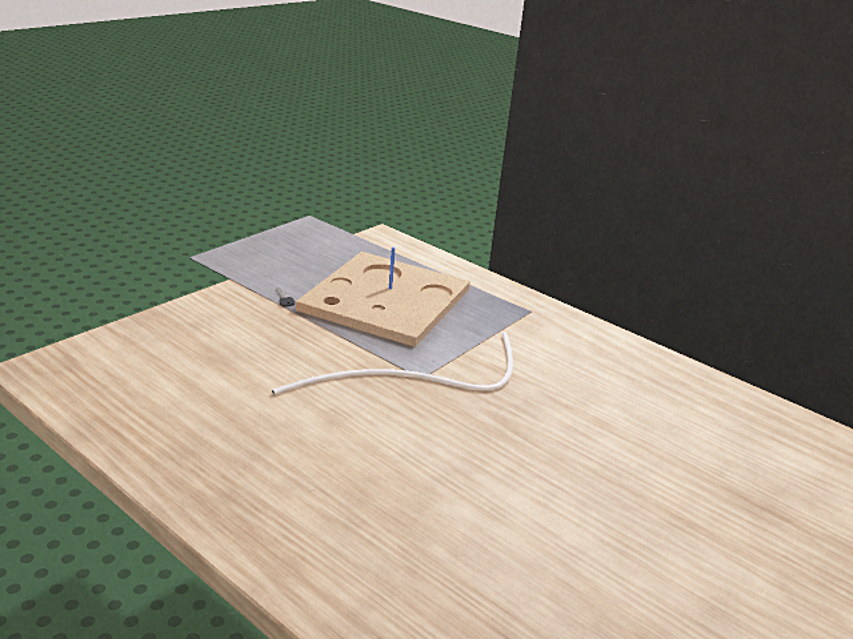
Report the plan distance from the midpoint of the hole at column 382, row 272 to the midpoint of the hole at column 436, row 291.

3 inches

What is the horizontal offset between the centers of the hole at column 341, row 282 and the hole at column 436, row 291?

5 inches

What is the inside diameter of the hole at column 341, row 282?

1 inch

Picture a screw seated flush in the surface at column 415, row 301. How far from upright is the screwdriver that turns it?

0 degrees

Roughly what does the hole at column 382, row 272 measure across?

2 inches

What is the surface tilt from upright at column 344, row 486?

90 degrees

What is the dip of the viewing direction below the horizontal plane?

29 degrees

